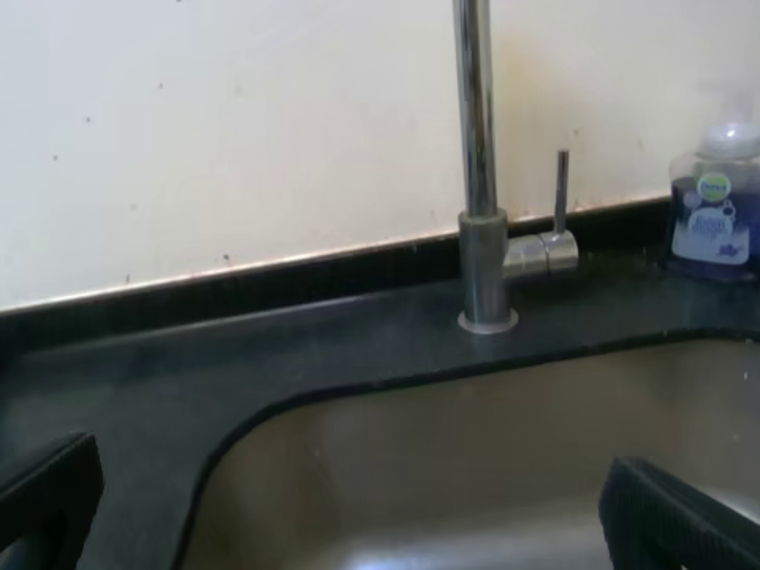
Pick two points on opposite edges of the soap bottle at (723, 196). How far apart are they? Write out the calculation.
Physical size ≈ 13.8 cm
Edges: (707, 277), (740, 117)
Size in the image = √((740 - 707)² + (277 - 117)²) = 163 px
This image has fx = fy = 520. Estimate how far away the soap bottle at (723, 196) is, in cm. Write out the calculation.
Distance from the camera = focal length × physical size / size in the image = 520 × 13.8 / 163 = 44.0 cm
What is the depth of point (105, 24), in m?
0.414
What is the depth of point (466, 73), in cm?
36.4
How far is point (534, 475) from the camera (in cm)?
43.7
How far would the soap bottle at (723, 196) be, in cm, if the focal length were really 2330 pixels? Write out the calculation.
Distance from the camera = focal length × physical size / size in the image = 2330 × 13.8 / 163 = 197.3 cm
